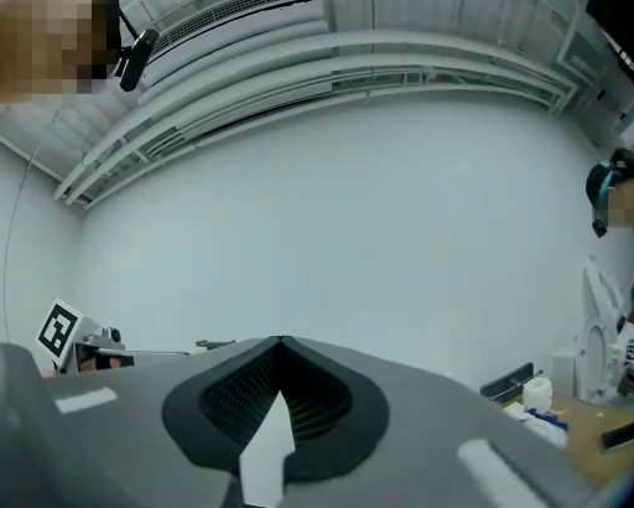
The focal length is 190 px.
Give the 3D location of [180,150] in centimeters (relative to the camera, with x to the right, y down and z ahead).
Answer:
(-105.6, -82.3, 111.3)

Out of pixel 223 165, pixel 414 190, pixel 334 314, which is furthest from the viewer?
pixel 223 165

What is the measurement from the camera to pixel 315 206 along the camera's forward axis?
0.93 meters

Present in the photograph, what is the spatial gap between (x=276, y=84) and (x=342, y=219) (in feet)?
3.34

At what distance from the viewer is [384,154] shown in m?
0.98

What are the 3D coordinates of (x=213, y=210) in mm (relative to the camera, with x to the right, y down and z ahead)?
(-618, -266, 1000)

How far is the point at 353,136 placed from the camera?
3.420ft

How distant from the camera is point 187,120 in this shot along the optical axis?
0.98 metres

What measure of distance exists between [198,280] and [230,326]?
0.32m

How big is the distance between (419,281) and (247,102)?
149.9 cm

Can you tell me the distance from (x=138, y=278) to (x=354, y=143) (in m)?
1.68

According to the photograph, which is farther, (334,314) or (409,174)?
(409,174)

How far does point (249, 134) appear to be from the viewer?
116.3cm

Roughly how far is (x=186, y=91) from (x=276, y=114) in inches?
23.91

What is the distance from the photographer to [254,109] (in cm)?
109.5

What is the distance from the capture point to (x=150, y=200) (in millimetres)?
1114

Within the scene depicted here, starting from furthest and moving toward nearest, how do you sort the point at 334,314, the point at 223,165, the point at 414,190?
the point at 223,165
the point at 414,190
the point at 334,314

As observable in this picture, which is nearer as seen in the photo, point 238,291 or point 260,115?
point 238,291

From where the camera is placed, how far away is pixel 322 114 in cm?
113.9

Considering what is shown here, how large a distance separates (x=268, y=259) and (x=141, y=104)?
4.608 feet

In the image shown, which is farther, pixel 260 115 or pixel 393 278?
pixel 260 115

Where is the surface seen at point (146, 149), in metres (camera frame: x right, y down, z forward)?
(-1.403, -0.888, 1.050)

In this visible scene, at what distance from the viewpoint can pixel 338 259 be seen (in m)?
0.84
